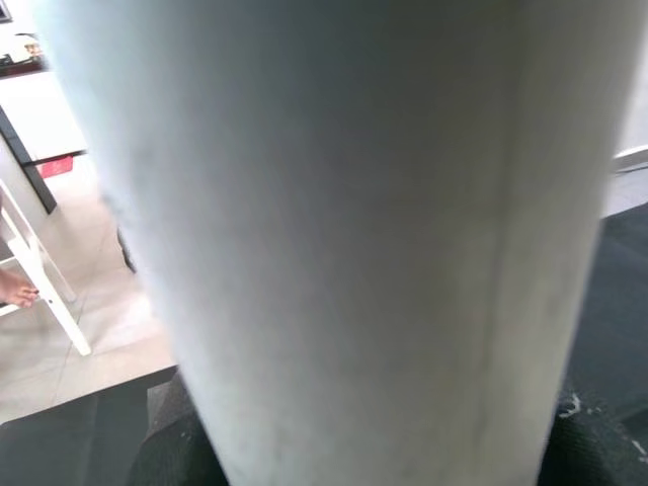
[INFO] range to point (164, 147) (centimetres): 5
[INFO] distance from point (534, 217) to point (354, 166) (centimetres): 2
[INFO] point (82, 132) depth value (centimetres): 5
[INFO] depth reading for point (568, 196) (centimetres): 4
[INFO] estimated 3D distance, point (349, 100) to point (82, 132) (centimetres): 4
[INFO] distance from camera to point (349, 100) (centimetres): 4
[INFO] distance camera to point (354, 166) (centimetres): 4
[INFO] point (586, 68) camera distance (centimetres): 4
